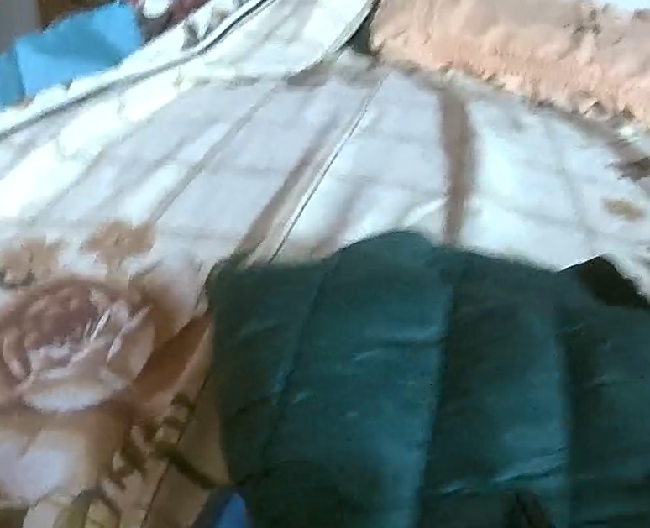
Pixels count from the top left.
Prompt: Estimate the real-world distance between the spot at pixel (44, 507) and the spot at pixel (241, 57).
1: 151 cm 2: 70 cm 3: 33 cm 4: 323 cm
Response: 2: 70 cm

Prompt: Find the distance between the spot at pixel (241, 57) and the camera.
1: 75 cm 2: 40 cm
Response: 1: 75 cm

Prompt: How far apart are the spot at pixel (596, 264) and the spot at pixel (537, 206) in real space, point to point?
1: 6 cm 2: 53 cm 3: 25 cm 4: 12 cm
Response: 4: 12 cm

